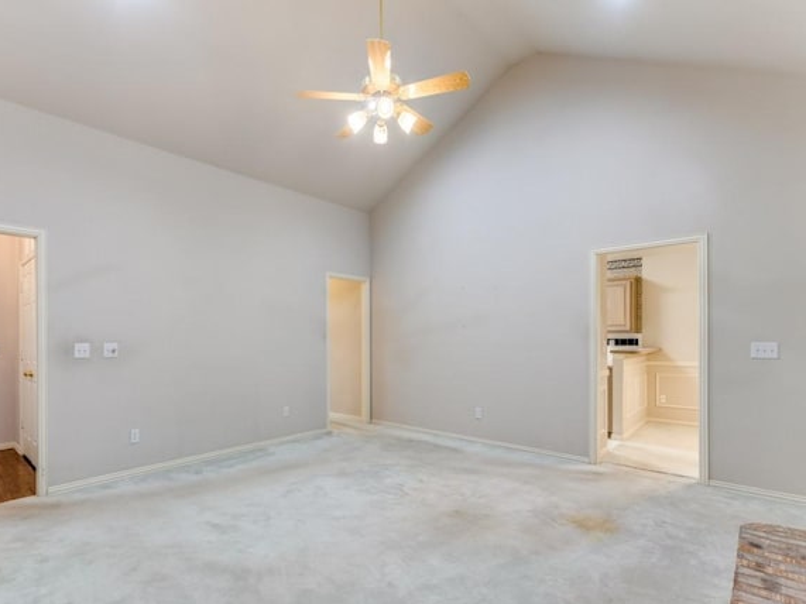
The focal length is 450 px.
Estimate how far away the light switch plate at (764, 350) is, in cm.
353.4
